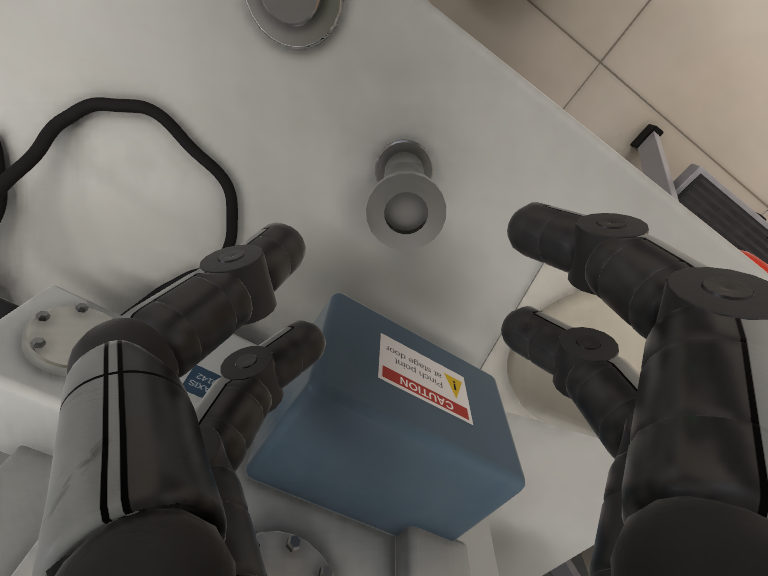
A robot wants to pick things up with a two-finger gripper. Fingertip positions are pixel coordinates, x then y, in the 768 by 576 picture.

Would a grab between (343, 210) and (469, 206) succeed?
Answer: Yes

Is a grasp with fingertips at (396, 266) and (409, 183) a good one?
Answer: No

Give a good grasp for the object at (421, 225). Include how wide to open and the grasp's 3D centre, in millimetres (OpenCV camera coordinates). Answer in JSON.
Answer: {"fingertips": [[351, 199], [460, 191]], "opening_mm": 61, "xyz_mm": [12, -52, 229]}

